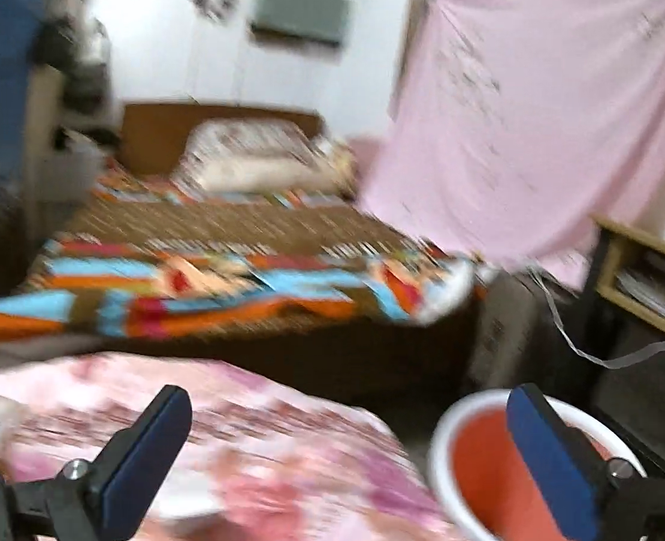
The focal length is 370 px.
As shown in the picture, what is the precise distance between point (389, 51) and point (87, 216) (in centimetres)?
180.2

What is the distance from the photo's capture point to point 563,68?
36.74 inches

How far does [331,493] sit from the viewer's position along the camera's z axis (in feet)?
0.723

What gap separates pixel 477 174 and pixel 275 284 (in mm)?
945

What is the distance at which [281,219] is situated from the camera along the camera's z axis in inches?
60.57

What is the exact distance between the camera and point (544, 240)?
1049mm

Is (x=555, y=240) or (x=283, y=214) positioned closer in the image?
(x=555, y=240)

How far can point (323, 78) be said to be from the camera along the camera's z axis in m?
2.508

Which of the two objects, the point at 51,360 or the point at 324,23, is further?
the point at 324,23

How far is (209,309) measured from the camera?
2.156 ft

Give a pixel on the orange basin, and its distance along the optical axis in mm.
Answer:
[477,486], 442 mm

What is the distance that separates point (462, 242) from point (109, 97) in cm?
234.4

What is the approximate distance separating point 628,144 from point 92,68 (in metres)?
2.782

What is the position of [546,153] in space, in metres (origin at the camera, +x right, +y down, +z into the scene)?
(0.713, -0.400, 1.043)

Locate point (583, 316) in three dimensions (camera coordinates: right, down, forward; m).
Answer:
(0.521, 0.092, 0.634)

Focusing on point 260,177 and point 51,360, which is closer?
point 51,360

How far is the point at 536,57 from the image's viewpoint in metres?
1.027

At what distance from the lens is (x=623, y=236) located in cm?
54.8
